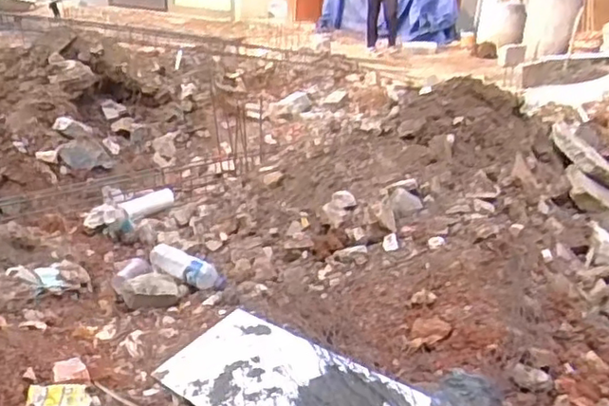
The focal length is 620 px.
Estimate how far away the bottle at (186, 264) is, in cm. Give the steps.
Opposite edges: (150, 251), (220, 284)
Real size ≈ 20.2 cm
Apparent size = √((220 - 150)² + (284 - 251)²) = 77 px
Distance = focal length · real size / apparent size = 620 · 20.2 / 77 = 162.6 cm
